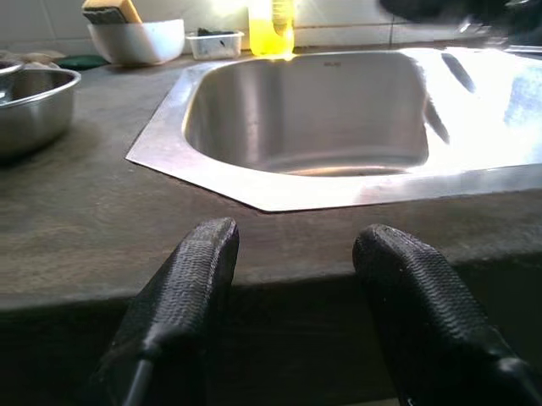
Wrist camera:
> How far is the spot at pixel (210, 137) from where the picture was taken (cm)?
Roughly 38.1 centimetres.
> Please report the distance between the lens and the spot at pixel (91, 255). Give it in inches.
Roughly 4.5 inches.
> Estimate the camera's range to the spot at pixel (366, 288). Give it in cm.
Roughly 9.9 centimetres.
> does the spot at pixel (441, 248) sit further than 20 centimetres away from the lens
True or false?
False.
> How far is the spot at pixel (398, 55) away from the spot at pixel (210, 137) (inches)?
Roughly 14.2 inches.
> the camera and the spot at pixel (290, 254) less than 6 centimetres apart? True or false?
False.
